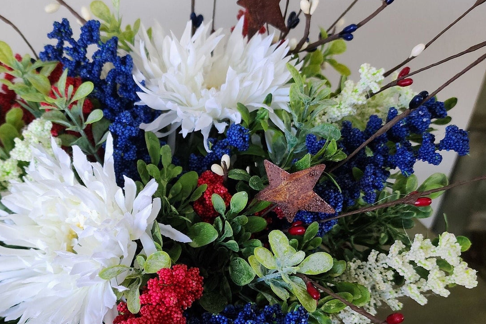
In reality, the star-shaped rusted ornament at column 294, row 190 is 1.4 in wide.
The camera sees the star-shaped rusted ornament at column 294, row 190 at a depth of 12.9 in.
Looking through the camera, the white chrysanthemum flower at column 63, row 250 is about 14.3 in away.
